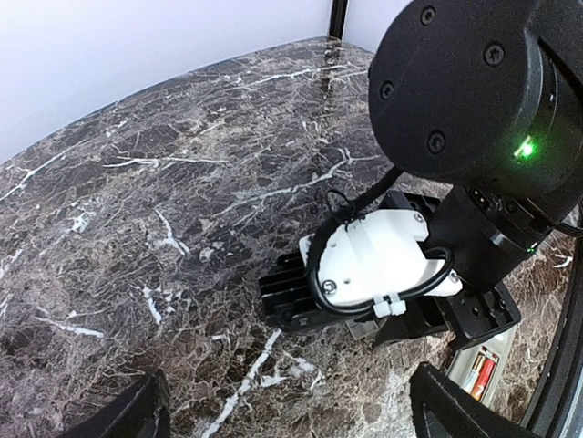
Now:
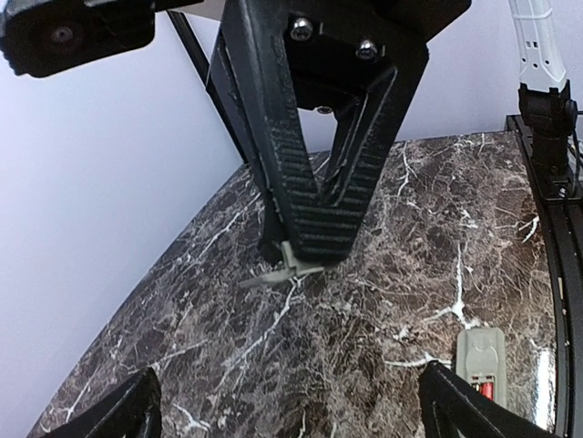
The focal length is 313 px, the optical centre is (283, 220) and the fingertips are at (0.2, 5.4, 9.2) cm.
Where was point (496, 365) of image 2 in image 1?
[503, 349]
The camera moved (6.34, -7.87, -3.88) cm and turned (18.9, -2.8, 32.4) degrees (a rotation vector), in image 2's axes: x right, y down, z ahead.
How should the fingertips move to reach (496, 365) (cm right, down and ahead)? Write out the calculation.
In image 1: (503, 349)
Lens distortion: too large to triangulate
Estimated depth ≈ 21.1 cm
Right of the camera ≈ 18.7 cm
Down from the camera ≈ 12.8 cm
From the fingertips = (right, down, depth) − fingertips = (18.7, 12.8, 21.1) − (0.2, 5.4, 9.2) = (18.5, 7.4, 11.9) cm
Between the fingers? no
